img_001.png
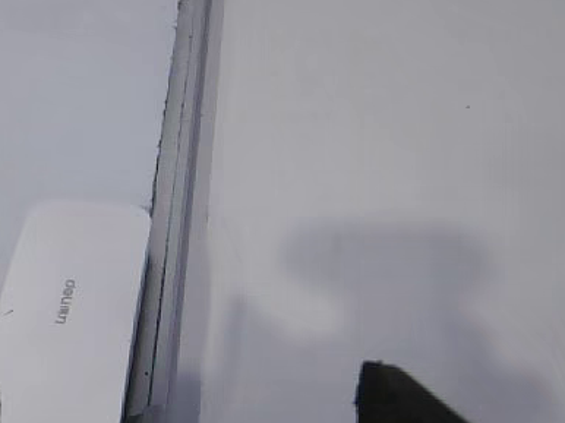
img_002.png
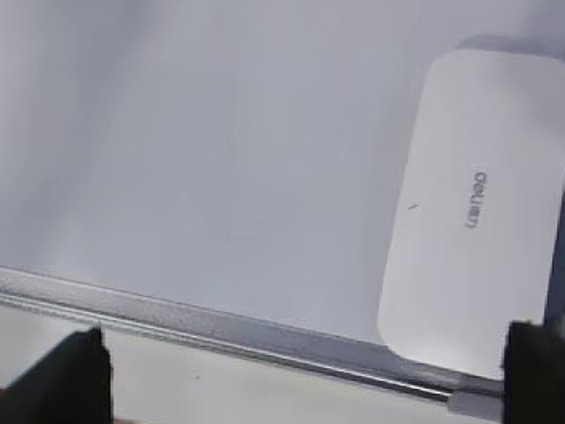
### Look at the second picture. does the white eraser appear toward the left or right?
right

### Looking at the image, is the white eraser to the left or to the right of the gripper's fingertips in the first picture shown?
left

